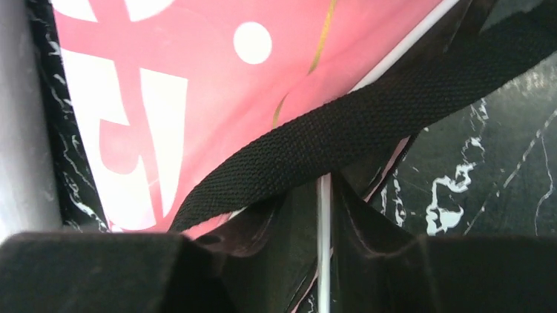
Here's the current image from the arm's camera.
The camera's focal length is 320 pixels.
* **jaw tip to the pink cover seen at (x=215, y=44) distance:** 85 mm
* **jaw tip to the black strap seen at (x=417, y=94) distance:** 68 mm
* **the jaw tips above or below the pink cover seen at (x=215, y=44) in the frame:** below
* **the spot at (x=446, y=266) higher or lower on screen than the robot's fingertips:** lower
